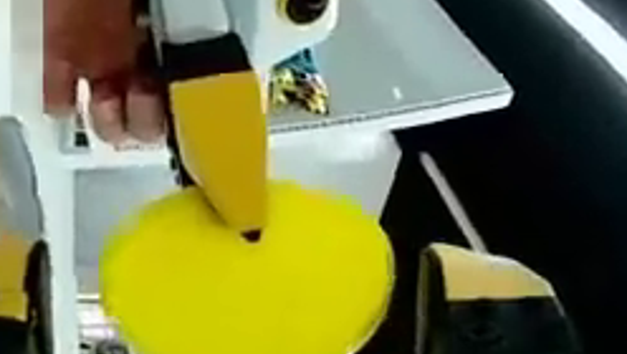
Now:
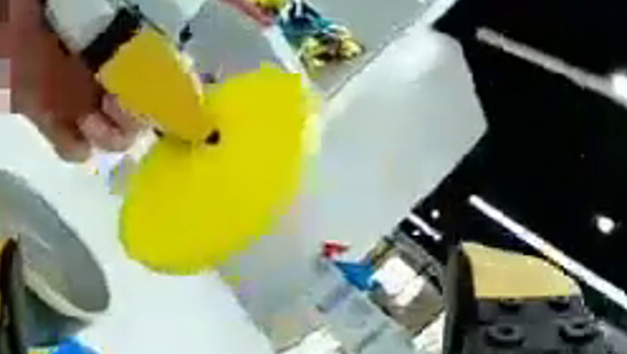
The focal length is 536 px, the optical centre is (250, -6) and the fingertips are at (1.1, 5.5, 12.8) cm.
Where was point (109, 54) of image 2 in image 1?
[197, 74]
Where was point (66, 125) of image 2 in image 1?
[72, 85]
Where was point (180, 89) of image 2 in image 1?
[250, 161]
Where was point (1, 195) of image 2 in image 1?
[1, 148]
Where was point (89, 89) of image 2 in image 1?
[110, 59]
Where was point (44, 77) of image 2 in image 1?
[81, 26]
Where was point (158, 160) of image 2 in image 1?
[176, 210]
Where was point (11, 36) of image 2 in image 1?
out of view
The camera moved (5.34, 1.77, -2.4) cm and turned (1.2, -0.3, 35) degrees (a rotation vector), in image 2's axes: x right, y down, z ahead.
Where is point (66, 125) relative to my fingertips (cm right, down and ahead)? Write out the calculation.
Same point in image 1: (72, 85)
Lens distortion: noticeable, but triangulation still works here
Without the rotation = (72, 85) rotated by (-1.2, 0.3, -35) degrees = (162, 181)
Shift in x = 162 - 66 = 96 px
Pixels from centre = 162 - 250 = -88 px
Depth = (focal length * move right - pixels from centre * move ahead) / shift = (536 * 5.34 - (-88) * (-2.4)) / 96 = (2862.24 - 211.2) / 96 = 2651.04 / 96 = 27.6 cm
Right of the camera ≈ -10.1 cm
Down from the camera ≈ 7.2 cm
From the fingertips = (right, down, depth) - fingertips = (-10.1, 7.2, 27.6) - (1.1, 5.5, 12.8) = (-11.2, 1.7, 14.8) cm
Between the fingers? no
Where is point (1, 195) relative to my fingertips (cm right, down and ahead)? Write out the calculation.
Same point in image 1: (1, 148)
Lens distortion: too large to triangulate
Estimated depth ≈ 16.4 cm
Right of the camera ≈ -8.8 cm
Down from the camera ≈ 7.1 cm
From the fingertips = (right, down, depth) - fingertips = (-8.8, 7.1, 16.4) - (1.1, 5.5, 12.8) = (-9.9, 1.6, 3.6) cm
Between the fingers? no
